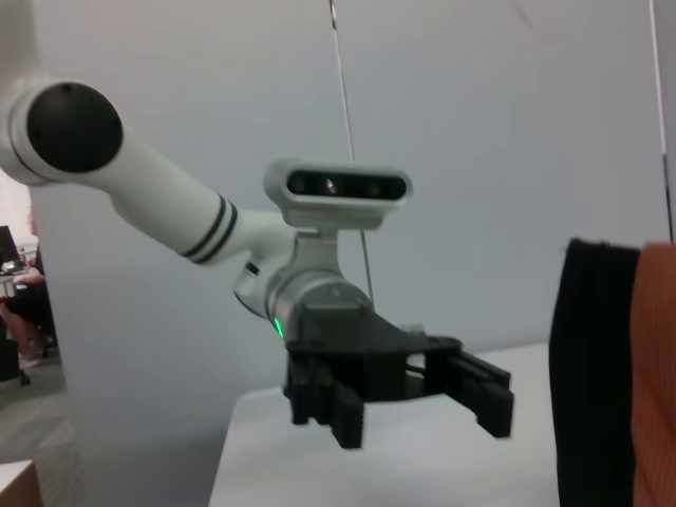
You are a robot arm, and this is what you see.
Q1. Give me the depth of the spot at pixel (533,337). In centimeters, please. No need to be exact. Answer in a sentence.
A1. The spot at pixel (533,337) sits 84cm from the camera.

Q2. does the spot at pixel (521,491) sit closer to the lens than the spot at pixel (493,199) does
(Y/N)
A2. Y.

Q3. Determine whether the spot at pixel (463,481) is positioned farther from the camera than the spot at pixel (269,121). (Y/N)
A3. N.

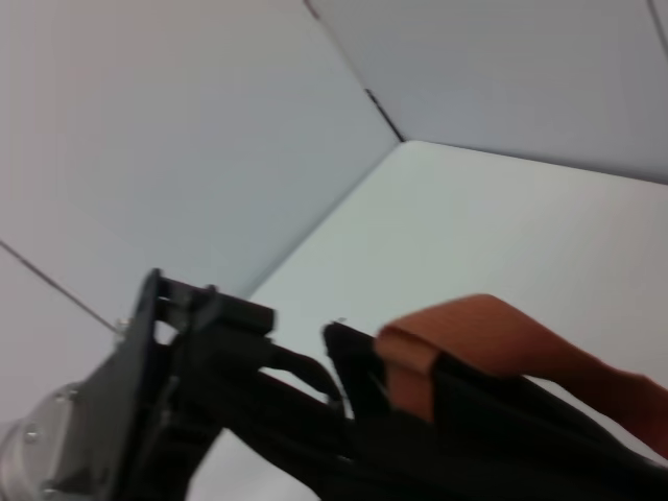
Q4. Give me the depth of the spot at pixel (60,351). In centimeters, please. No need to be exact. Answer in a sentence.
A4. The spot at pixel (60,351) sits 68cm from the camera.

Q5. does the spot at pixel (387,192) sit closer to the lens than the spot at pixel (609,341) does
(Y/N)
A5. N.

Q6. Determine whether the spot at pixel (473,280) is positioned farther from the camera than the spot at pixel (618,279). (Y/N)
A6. Y.

